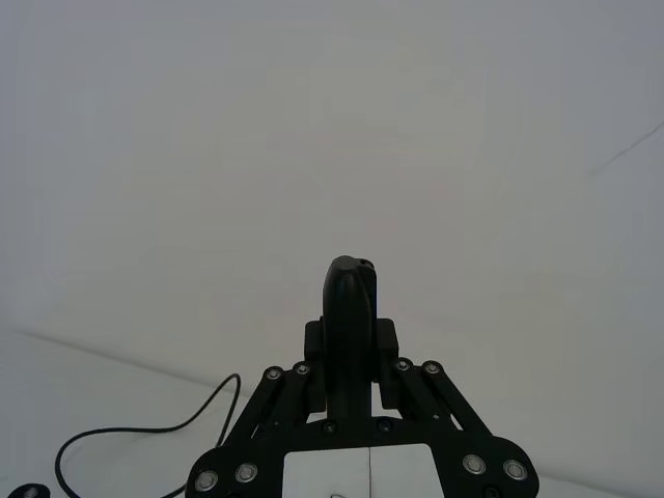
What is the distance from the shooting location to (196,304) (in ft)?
1.876

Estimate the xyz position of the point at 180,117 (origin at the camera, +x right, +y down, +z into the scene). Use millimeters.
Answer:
(-195, -167, 515)

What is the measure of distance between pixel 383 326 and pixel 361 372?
2.0 centimetres

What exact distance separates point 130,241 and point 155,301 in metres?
0.093

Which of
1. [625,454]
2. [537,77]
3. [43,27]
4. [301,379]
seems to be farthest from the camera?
[43,27]

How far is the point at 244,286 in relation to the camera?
1.783 ft

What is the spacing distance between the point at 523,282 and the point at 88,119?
59.4cm

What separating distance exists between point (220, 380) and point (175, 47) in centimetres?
44.8

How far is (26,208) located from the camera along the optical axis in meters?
0.611

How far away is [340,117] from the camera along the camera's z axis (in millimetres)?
465

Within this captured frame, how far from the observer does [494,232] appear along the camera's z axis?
45.1 cm

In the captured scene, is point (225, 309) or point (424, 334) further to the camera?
point (225, 309)

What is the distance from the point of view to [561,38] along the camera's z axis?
0.398m

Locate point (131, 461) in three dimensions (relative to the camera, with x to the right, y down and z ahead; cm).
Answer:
(-21.6, 22.6, 43.0)

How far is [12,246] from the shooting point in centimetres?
63.5

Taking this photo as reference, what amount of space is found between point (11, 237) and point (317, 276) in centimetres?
50.1

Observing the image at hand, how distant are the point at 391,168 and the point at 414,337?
20.7cm

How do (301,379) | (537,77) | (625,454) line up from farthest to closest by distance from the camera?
(625,454) → (537,77) → (301,379)

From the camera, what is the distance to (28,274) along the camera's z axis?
639 millimetres

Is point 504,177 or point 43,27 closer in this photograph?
point 504,177

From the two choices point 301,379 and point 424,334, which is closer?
point 301,379

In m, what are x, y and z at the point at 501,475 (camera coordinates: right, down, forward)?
(0.040, 0.055, 0.097)

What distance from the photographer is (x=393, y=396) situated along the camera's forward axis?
0.488 feet
